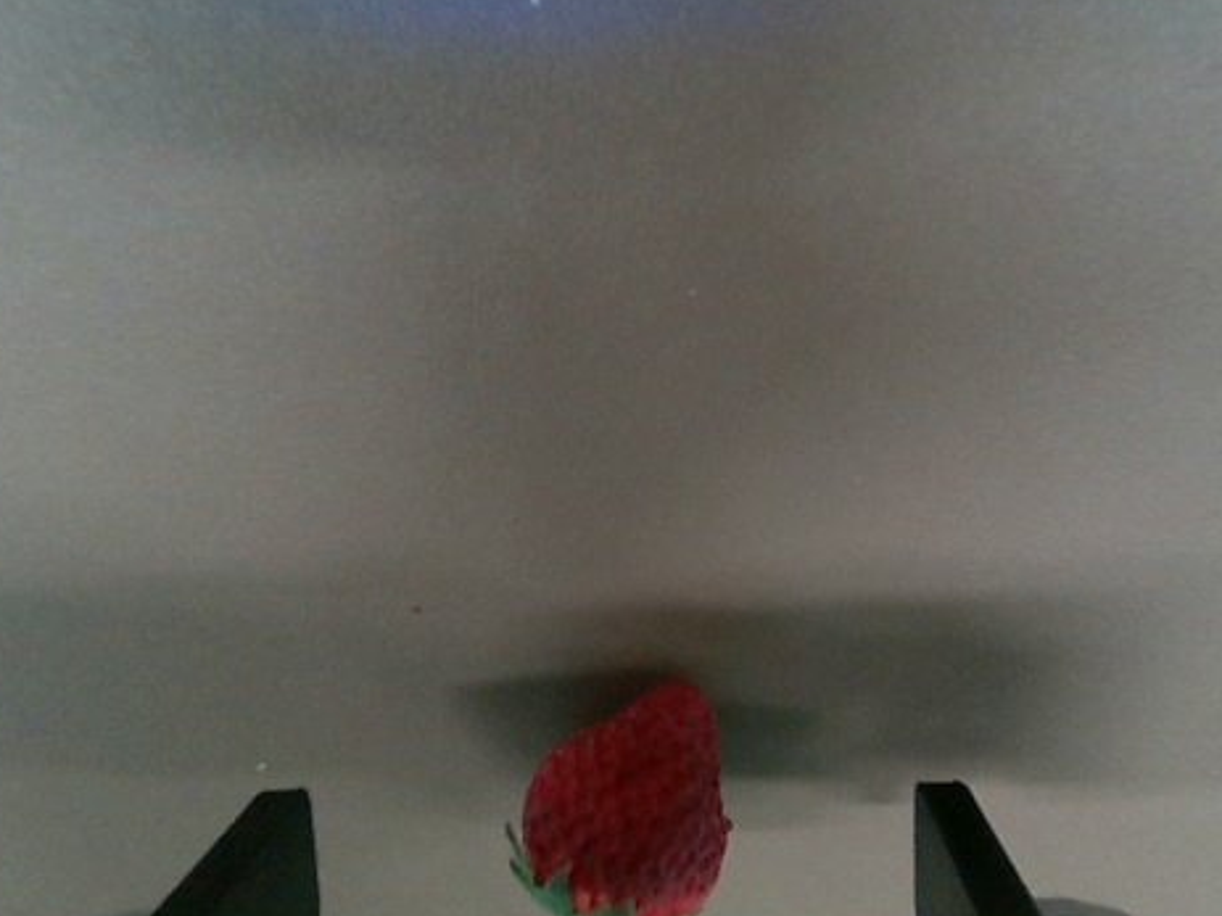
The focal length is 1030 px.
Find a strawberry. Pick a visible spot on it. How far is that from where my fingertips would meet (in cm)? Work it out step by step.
Where the fingertips would meet: at (617, 809), depth ≈ 16.4 cm
Strawberry: at (621, 827), depth ≈ 14.8 cm
Ahead = object depth − fingertip depth = 14.8 − 16.4 = -1.6 cm
Right of the fingertips ≈ 0.2 cm
Down from the fingertips ≈ -0.3 cm
Total distance = √(ahead² + right² + down²) = √((-1.6)² + 0.2² + (-0.3)²) = 1.6 cm
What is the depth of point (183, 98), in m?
0.121
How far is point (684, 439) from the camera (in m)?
0.140
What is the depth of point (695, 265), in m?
0.128
